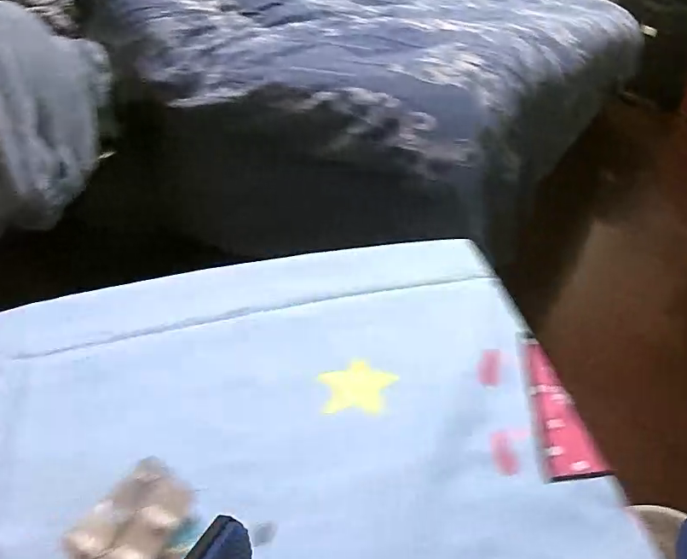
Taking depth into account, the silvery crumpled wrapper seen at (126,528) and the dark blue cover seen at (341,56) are 65 centimeters apart.
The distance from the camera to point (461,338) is 35 centimeters.
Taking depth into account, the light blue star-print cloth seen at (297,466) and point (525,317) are 90 centimeters apart.
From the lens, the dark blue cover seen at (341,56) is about 70 centimeters away.
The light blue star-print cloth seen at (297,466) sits 28 centimeters from the camera.
